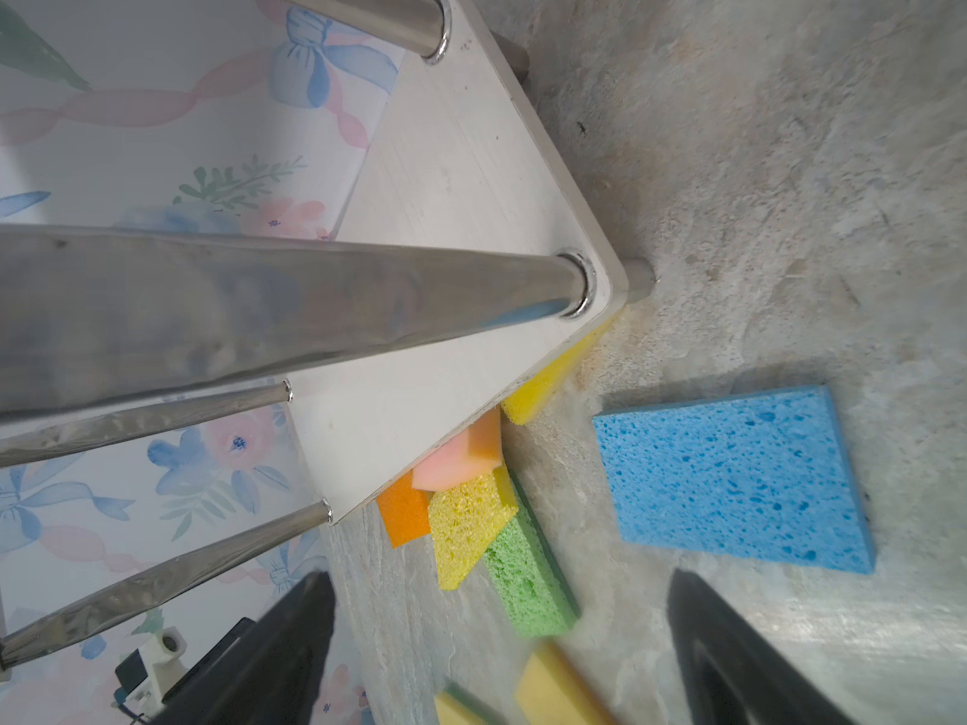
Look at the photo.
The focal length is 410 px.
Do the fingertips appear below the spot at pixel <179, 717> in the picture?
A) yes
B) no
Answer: B) no
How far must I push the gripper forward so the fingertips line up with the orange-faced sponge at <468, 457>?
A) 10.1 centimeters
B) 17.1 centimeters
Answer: B) 17.1 centimeters
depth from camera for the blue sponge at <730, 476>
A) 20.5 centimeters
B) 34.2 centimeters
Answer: A) 20.5 centimeters
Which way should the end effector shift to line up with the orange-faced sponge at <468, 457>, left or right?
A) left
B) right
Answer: A) left
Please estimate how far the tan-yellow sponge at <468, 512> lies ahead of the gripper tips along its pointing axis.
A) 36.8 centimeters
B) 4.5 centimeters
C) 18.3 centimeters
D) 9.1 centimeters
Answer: C) 18.3 centimeters
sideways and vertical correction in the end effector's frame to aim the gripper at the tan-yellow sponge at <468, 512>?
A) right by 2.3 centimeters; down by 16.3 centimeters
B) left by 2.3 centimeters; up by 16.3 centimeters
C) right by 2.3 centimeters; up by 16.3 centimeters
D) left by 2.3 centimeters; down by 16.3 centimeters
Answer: D) left by 2.3 centimeters; down by 16.3 centimeters
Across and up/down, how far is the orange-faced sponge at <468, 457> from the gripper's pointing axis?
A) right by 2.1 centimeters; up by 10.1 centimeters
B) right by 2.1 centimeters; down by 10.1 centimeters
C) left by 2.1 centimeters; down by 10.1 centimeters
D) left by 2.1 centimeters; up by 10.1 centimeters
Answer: C) left by 2.1 centimeters; down by 10.1 centimeters
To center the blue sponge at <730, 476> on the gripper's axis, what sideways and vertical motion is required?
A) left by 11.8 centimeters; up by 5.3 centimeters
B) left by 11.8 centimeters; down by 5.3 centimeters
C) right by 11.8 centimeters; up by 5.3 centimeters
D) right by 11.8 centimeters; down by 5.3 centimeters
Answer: D) right by 11.8 centimeters; down by 5.3 centimeters
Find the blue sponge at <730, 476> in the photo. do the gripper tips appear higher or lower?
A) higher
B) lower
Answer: B) lower
